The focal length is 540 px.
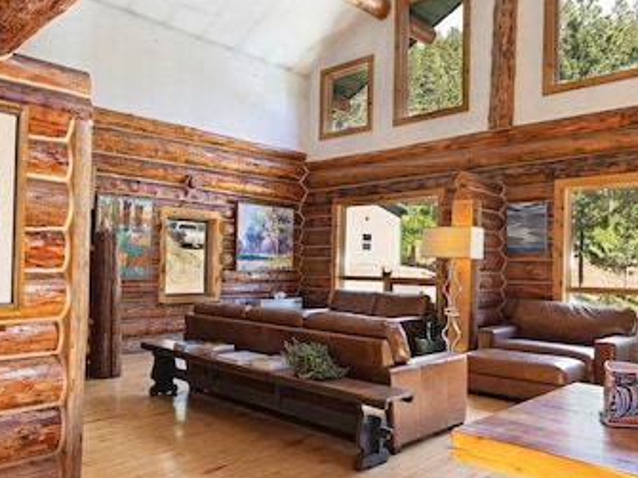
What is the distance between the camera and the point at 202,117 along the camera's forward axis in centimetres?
826

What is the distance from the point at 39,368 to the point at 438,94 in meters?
6.99

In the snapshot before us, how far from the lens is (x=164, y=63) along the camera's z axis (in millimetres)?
7768

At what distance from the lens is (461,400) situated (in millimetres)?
4489

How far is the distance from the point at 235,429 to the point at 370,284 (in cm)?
602

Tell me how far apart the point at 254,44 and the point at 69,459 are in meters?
7.35

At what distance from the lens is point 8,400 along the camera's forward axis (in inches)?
107

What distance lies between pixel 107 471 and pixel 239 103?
6.64m

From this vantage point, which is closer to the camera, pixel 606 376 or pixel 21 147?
pixel 606 376

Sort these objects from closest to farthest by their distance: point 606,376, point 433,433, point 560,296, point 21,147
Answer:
point 606,376
point 21,147
point 433,433
point 560,296

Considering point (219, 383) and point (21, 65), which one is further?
point (219, 383)

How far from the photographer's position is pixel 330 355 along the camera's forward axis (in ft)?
13.4

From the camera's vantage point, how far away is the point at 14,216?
2.78m

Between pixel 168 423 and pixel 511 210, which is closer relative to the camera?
pixel 168 423

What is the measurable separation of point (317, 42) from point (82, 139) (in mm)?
6995

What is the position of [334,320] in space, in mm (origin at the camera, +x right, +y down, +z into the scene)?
(98, 633, 4194)

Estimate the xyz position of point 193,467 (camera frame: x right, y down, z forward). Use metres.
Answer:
(-0.81, 1.46, 3.37)

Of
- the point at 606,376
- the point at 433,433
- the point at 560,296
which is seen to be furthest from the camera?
the point at 560,296

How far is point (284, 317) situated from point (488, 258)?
3730 mm

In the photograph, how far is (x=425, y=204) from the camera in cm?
953

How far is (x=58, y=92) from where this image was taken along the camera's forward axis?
9.78 ft

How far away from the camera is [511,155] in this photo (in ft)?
24.4

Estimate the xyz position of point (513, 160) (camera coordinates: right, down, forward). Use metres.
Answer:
(2.51, -1.02, 7.47)
